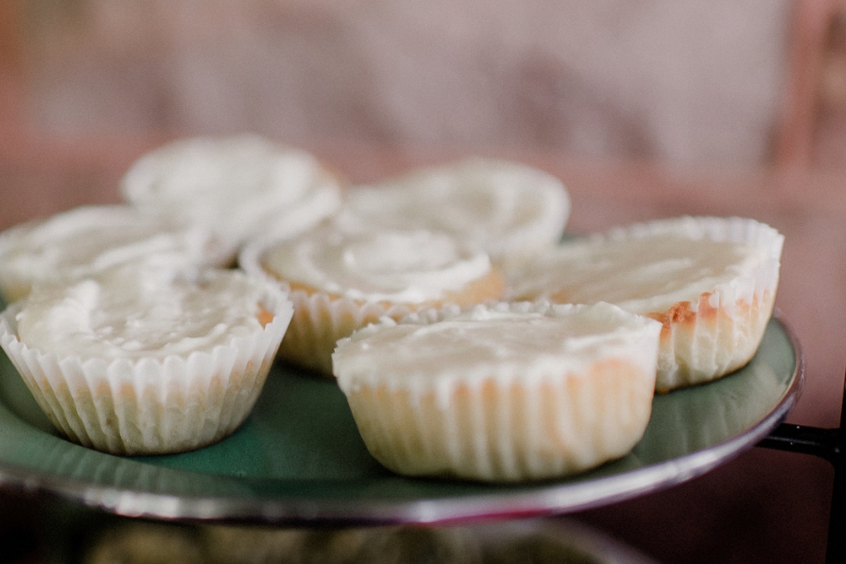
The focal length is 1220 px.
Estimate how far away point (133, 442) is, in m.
0.277
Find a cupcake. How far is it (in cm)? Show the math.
Position in the image: (502, 391)
Endpoints: (347, 397), (654, 381)
Apparent span = √((654 − 347)² + (397 − 381)²) = 307 px
Physical span ≈ 6.3 cm
Depth = focal length × physical span / apparent span = 1220 × 6.3 / 307 = 25.0 cm
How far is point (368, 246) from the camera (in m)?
0.341
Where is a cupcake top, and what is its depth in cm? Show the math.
Position in the image: (496, 342)
Endpoints: (332, 355), (660, 327)
Apparent span = √((660 − 332)² + (355 − 327)²) = 329 px
Physical span ≈ 7.1 cm
Depth = focal length × physical span / apparent span = 1220 × 7.1 / 329 = 26.3 cm
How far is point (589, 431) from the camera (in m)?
0.245
